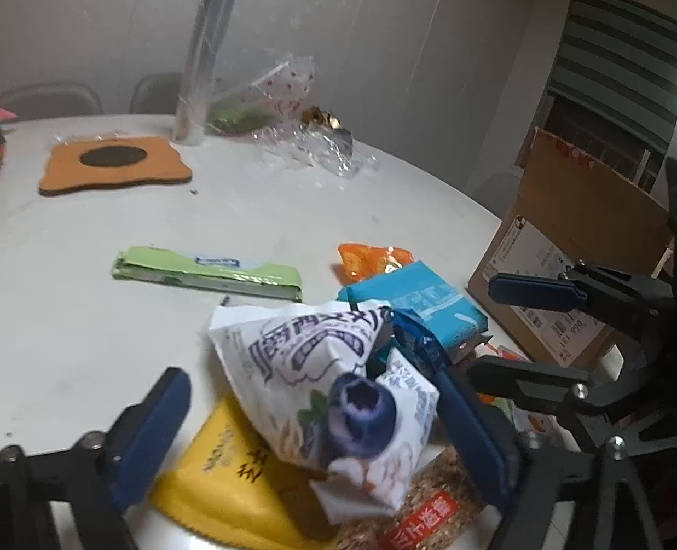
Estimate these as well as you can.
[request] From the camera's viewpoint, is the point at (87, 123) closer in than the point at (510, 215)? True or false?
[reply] false
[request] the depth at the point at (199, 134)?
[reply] 46 centimetres
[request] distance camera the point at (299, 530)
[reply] 10 centimetres
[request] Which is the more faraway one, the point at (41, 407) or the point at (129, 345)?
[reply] the point at (129, 345)
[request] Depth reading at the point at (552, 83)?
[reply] 147 centimetres
